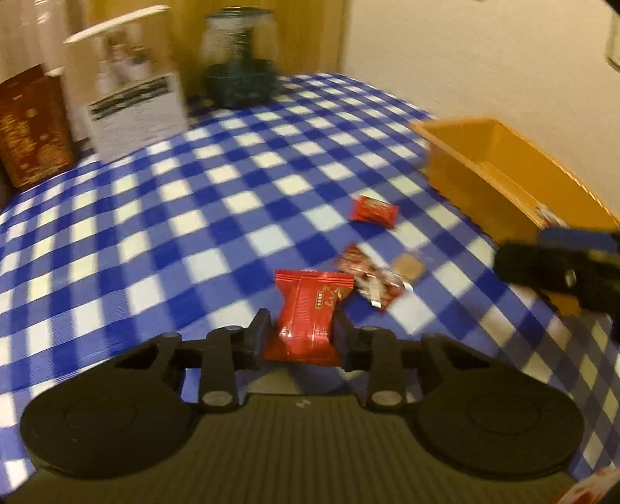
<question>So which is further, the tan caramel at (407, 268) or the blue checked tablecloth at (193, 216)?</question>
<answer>blue checked tablecloth</answer>
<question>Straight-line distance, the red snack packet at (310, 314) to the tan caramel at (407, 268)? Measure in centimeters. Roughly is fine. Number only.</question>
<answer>10</answer>
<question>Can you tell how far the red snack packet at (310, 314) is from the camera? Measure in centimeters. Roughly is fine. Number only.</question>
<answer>15</answer>
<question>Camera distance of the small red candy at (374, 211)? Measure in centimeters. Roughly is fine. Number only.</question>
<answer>24</answer>
